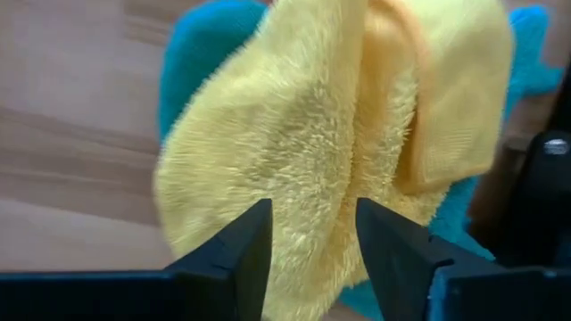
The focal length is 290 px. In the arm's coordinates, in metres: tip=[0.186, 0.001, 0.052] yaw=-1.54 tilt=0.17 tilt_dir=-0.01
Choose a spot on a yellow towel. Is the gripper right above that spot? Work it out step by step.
Yellow towel: at (290, 130)
Spot straight below the gripper: (314, 196)
Gap right in the image ≈ -0.011 m
Gap up in the image ≈ 0.028 m
Image right, in the arm's axes = (cos(yaw), sin(yaw)) = (cos(-1.54), sin(-1.54)) = (0.031, -1.000)
Image up, in the arm's axes = (-sin(yaw), cos(yaw)) = (1.000, 0.031)
Move = gap right · image right + gap up · image up = -0.011 · (0.031, -1.000) + 0.028 · (1.000, 0.031) = (0.028, 0.012) m
Goal = tip + move = (0.186, 0.001) + (0.028, 0.012) = (0.214, 0.013) m
Distance to move = √(0.028² + 0.012²) = 0.030 m
Lined up (within 0.02 m)? 0.030 ≥ 0.02, so no
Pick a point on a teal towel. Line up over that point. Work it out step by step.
Teal towel: at (215, 27)
Spot straight below the gripper: (314, 196)
Gap right in the image ≈ -0.046 m
Gap up in the image ≈ 0.076 m
Image right, in the arm's axes = (cos(yaw), sin(yaw)) = (cos(-1.54), sin(-1.54)) = (0.031, -1.000)
Image up, in the arm's axes = (-sin(yaw), cos(yaw)) = (1.000, 0.031)
Move = gap right · image right + gap up · image up = -0.046 · (0.031, -1.000) + 0.076 · (1.000, 0.031) = (0.075, 0.048) m
Goal = tip + move = (0.186, 0.001) + (0.075, 0.048) = (0.261, 0.049) m
Distance to move = √(0.075² + 0.048²) = 0.089 m
Lined up to begin with (within 0.02 m)? 0.089 ≥ 0.02, so no
